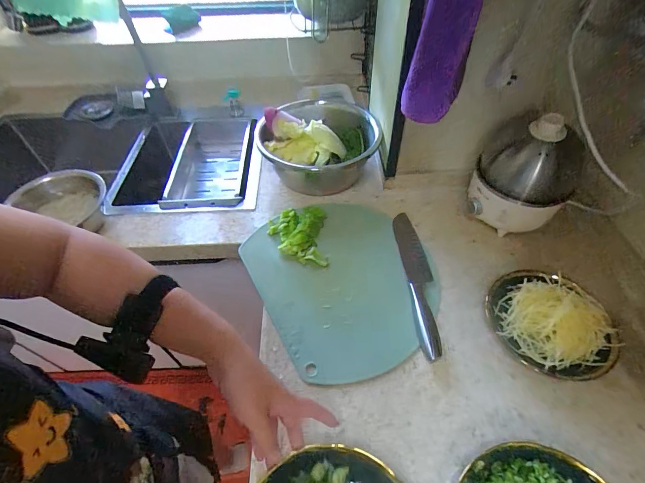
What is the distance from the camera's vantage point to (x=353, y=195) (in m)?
0.722

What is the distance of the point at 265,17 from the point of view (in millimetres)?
968

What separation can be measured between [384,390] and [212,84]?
919 millimetres

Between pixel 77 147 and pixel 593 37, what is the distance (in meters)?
1.236

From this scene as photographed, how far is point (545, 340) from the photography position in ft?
1.543

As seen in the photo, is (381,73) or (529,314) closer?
(529,314)

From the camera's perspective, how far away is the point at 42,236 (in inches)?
11.72

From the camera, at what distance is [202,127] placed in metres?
0.940

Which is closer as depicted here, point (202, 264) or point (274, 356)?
point (274, 356)

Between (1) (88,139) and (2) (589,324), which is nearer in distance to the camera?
(2) (589,324)

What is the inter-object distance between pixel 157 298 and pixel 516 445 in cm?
43.1

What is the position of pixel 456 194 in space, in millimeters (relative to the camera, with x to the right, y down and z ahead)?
(267, -93, 677)

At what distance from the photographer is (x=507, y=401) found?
448mm

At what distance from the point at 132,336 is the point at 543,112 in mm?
628

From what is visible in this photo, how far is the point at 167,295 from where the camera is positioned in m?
0.338

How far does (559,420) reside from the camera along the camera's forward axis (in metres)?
0.437

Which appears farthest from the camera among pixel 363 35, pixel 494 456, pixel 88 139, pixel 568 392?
pixel 88 139

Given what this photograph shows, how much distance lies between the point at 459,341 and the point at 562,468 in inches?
6.93

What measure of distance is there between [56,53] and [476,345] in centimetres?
130.5

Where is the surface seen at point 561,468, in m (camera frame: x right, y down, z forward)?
(0.273, 0.260, 0.388)

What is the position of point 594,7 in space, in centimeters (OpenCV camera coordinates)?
(34.8, -30.0, 43.3)

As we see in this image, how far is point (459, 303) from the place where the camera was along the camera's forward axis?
540mm

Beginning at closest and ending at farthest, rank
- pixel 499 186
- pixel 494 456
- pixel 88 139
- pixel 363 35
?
pixel 494 456, pixel 499 186, pixel 363 35, pixel 88 139
